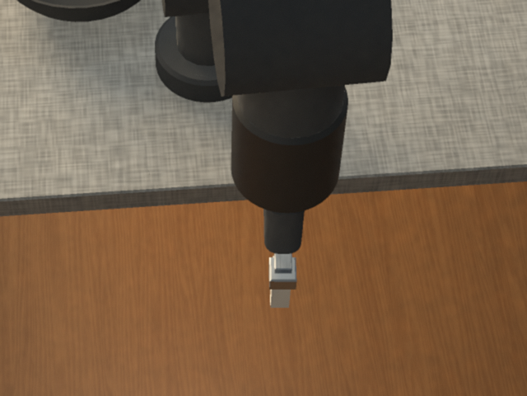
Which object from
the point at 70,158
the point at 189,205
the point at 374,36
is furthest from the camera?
the point at 189,205

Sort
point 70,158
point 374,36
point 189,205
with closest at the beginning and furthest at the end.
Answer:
1. point 374,36
2. point 70,158
3. point 189,205

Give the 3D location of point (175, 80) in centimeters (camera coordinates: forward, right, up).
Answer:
(141.4, -8.9, 11.9)

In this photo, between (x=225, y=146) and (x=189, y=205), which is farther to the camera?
(x=189, y=205)

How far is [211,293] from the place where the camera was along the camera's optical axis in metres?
2.141

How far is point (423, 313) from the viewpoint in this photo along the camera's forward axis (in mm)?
2132

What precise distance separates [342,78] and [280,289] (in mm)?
220

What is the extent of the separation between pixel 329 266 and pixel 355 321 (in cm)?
10.4

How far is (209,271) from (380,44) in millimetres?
1447

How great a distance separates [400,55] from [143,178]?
0.311 meters

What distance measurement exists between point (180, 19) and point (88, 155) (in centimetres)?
16.4

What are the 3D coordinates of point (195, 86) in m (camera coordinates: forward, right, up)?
(1.407, -0.069, 0.113)

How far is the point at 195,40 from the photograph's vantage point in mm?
1385

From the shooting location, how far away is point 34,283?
7.028 ft

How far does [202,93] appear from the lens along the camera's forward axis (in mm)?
1416

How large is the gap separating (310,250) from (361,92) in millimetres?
769

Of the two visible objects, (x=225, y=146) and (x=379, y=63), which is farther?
(x=225, y=146)

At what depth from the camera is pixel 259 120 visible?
80.1 centimetres

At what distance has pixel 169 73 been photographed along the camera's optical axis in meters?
1.414

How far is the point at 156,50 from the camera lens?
1427mm

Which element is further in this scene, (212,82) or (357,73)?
(212,82)

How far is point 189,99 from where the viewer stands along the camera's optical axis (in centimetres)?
142.8

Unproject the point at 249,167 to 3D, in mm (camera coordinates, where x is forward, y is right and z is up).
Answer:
(840, -8, 18)
